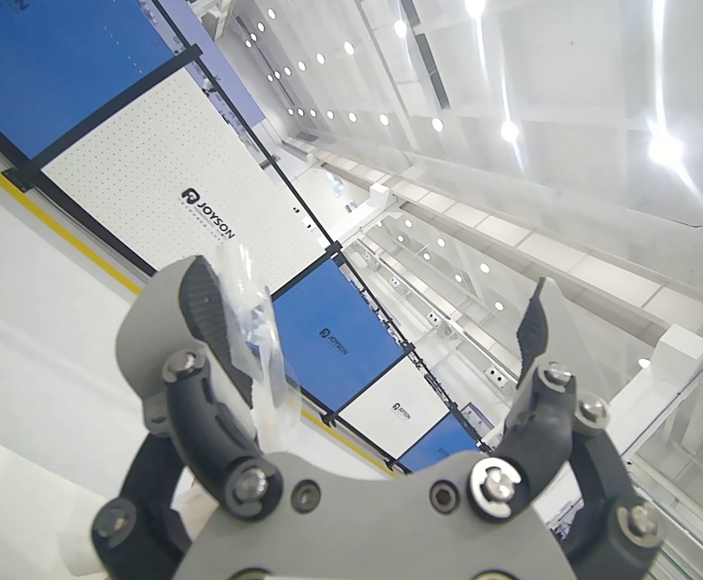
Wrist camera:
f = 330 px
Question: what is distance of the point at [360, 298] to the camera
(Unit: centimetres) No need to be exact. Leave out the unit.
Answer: 284

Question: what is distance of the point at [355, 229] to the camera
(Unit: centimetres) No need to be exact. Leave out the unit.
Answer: 1364

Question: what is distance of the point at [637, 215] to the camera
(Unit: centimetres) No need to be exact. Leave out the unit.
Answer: 670

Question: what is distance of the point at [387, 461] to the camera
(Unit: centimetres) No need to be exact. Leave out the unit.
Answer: 397

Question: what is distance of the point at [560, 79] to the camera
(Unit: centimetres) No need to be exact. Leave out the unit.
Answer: 635

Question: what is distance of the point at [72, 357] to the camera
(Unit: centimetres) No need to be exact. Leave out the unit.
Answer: 136

